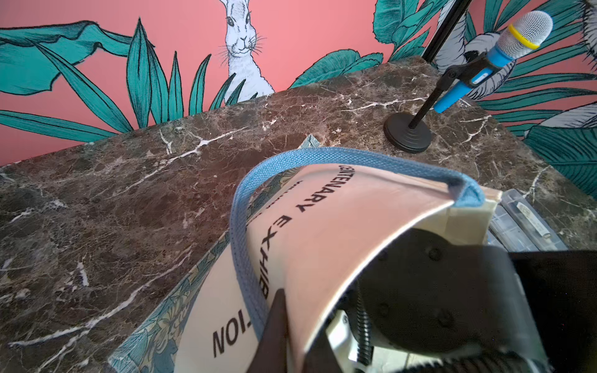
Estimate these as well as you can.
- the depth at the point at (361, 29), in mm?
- 546 mm
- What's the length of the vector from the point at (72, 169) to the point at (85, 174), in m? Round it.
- 0.03 m
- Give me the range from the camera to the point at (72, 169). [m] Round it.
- 0.39 m
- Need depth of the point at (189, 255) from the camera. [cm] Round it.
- 34 cm
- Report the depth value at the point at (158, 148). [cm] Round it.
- 43 cm
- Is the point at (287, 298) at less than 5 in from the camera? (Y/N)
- Y
